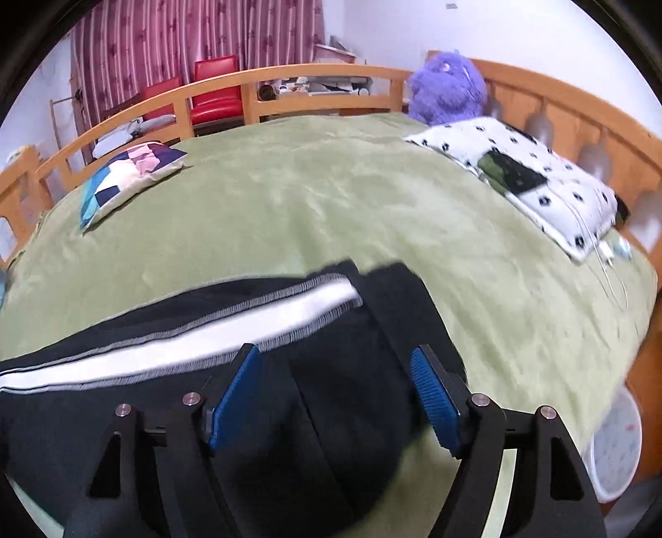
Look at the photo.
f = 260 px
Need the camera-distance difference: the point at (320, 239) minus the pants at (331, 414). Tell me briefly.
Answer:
Close to 7.6 in.
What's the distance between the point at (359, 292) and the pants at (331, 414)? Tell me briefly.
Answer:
Around 4.5 in, point to point.
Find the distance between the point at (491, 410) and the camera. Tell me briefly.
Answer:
Roughly 2.4 in.
